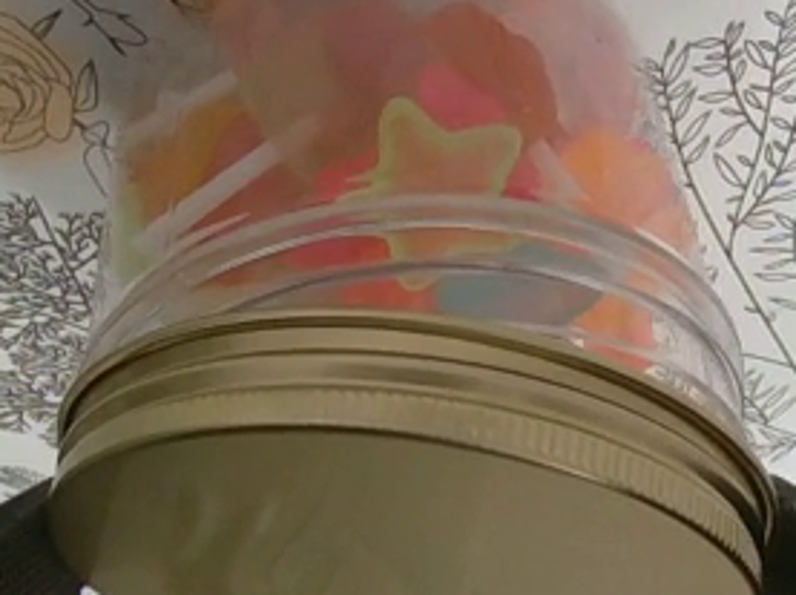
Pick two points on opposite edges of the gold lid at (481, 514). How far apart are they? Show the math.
Physical span: about 7.1 cm
Endpoints: (62, 459), (757, 551)
Span in pixels = sqrt((757 - 62)^2 + (551 - 459)^2) = 701 px
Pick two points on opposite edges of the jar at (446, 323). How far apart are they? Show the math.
Physical span: about 7.0 cm
Endpoints: (99, 286), (736, 354)
Span in pixels = sqrt((736 - 99)^2 + (354 - 286)^2) = 641 px
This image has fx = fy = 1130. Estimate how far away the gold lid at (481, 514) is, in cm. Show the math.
Depth = focal length * physical span / span in pixels = 1130 * 7.1 / 701 = 11.4 cm
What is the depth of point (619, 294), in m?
0.11
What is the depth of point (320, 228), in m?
0.11
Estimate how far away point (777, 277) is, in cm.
20.5
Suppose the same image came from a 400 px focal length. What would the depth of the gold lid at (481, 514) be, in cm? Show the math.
Depth = focal length * physical span / span in pixels = 400 * 7.1 / 701 = 4.1 cm
